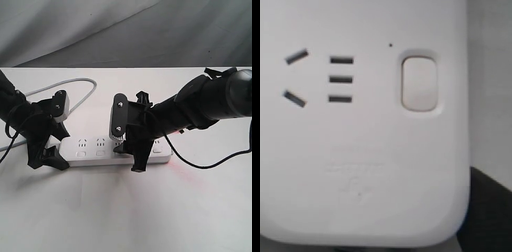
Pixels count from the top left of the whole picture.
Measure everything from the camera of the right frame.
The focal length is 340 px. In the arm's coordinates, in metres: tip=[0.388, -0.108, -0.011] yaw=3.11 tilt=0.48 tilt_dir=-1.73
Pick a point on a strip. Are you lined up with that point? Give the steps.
Strip: at (356, 137)
Spot straight below the gripper: (355, 206)
Offset right in the picture ≈ -0.002 m
Offset up in the picture ≈ 0.023 m
Picture right, in the arm's axes = (cos(yaw), sin(yaw)) = (cos(3.11), sin(3.11)) = (-1.000, 0.032)
Picture up, in the arm's axes = (-sin(yaw), cos(yaw)) = (-0.032, -1.000)
Move = offset right × picture right + offset up × picture up = -0.002 × (-1.000, 0.032) + 0.023 × (-0.032, -1.000) = (0.001, -0.023) m
Target = tip + move = (0.388, -0.108) + (0.001, -0.023) = (0.389, -0.131) m
Length of the move = √(0.001² + (-0.023)²) = 0.023 m
Lined up (within 0.02 m)? 0.023 ≥ 0.02, so no
